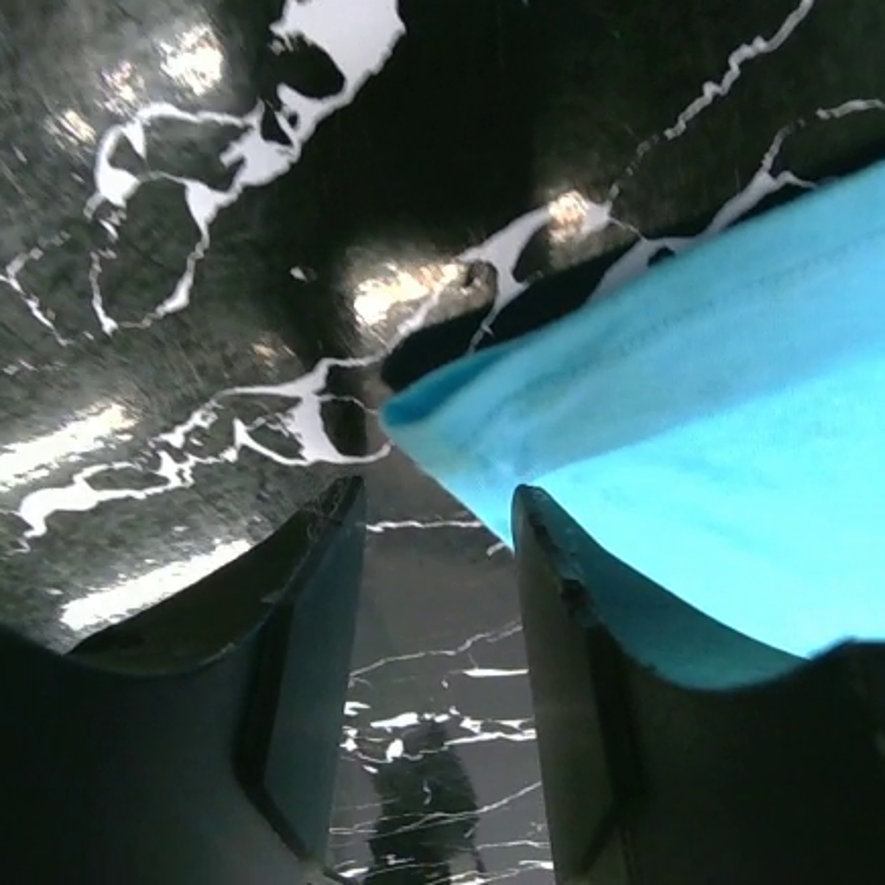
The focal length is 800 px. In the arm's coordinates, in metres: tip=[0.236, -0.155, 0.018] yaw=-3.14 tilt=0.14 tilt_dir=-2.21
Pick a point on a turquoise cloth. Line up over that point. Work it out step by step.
Turquoise cloth: pixel (820, 426)
Where the gripper would land: (433, 476)
Gap right in the picture: about 0.075 m
Gap up in the picture: about 0.010 m
Picture right, in the arm's axes = (cos(yaw), sin(yaw)) = (cos(-3.14), sin(-3.14)) = (-1.000, -0.002)
Picture up, in the arm's axes = (-sin(yaw), cos(yaw)) = (0.002, -1.000)
Move = gap right * picture right + gap up * picture up = 0.075 * (-1.000, -0.002) + 0.010 * (0.002, -1.000) = (-0.075, -0.010) m
Target = tip + move = (0.236, -0.155) + (-0.075, -0.010) = (0.161, -0.165) m
Distance to move = sqrt((-0.075)^2 + (-0.010)^2) = 0.076 m
Lined up to begin with (within 0.02 m)? 0.076 >= 0.02, so no
